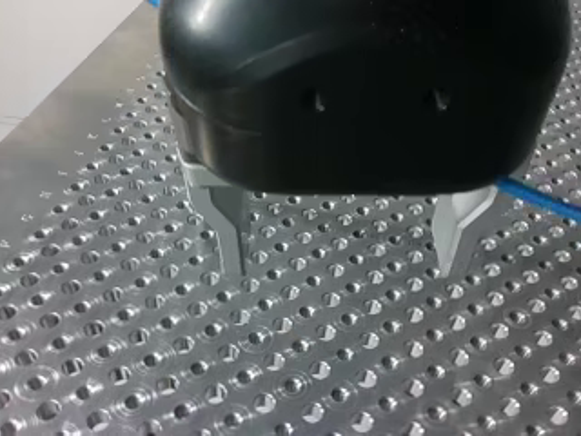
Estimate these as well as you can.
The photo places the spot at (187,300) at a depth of 26 cm.
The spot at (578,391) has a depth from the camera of 24 cm.
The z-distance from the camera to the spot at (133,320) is 25 cm.
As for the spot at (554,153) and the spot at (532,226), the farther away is the spot at (554,153).
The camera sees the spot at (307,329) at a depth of 25 cm.
